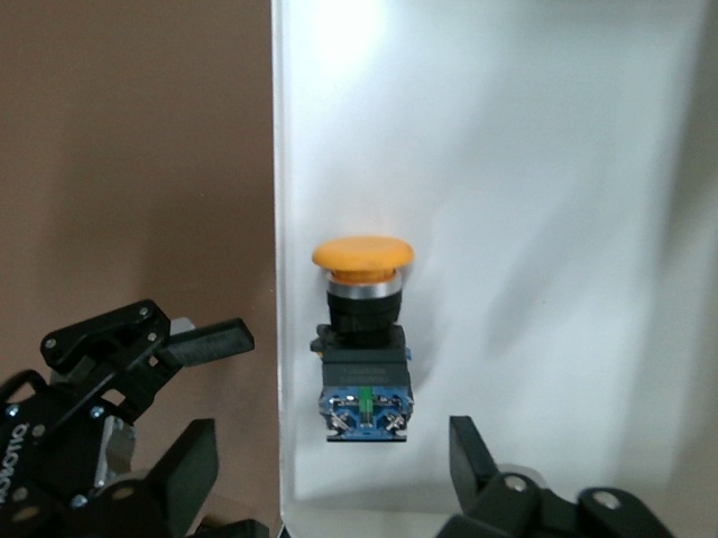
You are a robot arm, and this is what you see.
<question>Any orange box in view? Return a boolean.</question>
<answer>false</answer>
